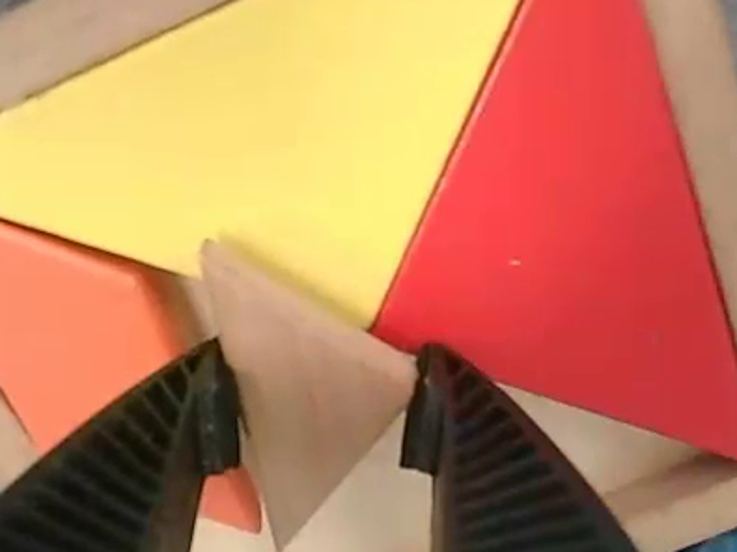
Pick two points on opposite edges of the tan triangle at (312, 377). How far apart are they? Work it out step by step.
Real size ~ 2.3 cm
Edges: (242, 395), (405, 354)
Apparent size = sqrt((405 - 242)**2 + (395 - 354)**2) = 168 px
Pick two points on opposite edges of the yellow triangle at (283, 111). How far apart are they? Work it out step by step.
Real size ~ 4.7 cm
Edges: (231, 2), (377, 308)
Apparent size = sqrt((377 - 231)**2 + (308 - 2)**2) = 339 px
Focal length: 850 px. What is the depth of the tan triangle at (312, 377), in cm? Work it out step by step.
Depth = focal length * real size / apparent size = 850 * 2.3 / 168 = 11.6 cm
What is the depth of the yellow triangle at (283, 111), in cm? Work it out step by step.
Depth = focal length * real size / apparent size = 850 * 4.7 / 339 = 11.8 cm
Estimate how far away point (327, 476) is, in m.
0.120
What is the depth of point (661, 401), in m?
0.131
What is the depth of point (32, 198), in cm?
11.3
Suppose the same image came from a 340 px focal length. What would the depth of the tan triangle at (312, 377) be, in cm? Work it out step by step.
Depth = focal length * real size / apparent size = 340 * 2.3 / 168 = 4.7 cm
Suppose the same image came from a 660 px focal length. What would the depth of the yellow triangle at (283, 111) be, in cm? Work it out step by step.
Depth = focal length * real size / apparent size = 660 * 4.7 / 339 = 9.2 cm
